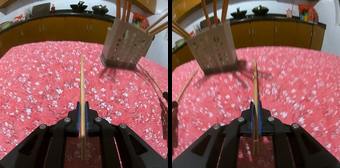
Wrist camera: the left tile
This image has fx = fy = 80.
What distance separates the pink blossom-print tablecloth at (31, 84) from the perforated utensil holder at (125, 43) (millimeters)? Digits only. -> 252
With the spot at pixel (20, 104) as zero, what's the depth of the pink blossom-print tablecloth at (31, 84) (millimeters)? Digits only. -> 34
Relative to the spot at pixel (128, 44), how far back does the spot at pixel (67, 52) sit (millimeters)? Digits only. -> 79
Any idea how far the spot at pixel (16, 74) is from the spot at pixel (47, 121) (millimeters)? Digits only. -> 162
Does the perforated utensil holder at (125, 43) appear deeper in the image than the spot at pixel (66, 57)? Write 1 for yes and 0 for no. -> 0
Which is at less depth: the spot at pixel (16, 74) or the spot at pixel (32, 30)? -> spot at pixel (16, 74)
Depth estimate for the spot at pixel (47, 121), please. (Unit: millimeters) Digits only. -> 111
